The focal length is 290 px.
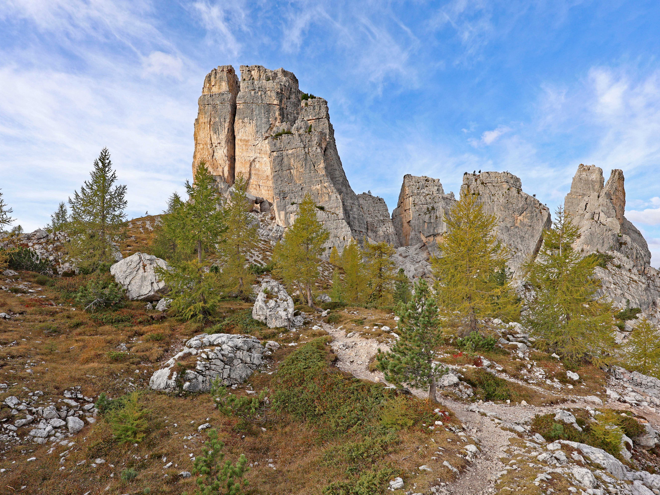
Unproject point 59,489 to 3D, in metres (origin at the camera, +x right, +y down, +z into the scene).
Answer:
(-7.57, 6.77, 7.55)

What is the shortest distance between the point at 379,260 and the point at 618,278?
56672 millimetres

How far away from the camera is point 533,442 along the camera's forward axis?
10.00m

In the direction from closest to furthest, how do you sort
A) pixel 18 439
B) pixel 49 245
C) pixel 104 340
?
pixel 18 439
pixel 104 340
pixel 49 245

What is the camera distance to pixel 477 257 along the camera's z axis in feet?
66.4

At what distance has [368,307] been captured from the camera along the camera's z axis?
33.1m

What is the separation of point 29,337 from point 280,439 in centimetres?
1647

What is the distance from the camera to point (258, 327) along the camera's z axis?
71.0 feet

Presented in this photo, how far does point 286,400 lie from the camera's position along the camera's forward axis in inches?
525

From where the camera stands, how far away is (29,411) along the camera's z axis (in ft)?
33.7

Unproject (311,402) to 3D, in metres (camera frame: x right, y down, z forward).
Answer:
(-0.89, 7.11, 13.09)

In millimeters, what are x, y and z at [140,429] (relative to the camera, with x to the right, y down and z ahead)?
(-7001, 6727, 10146)

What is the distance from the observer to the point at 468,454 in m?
9.11

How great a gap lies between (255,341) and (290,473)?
937 cm

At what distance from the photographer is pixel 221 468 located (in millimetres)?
7951

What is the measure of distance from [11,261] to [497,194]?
94352 mm

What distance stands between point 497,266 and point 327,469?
17.2 m

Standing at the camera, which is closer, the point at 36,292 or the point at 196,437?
the point at 196,437

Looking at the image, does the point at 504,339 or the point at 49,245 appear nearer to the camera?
the point at 504,339

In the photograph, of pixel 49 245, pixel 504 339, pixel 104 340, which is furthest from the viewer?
pixel 49 245

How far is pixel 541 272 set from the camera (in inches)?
816

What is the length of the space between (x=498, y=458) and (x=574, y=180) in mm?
87052

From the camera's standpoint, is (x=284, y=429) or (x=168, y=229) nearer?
(x=284, y=429)
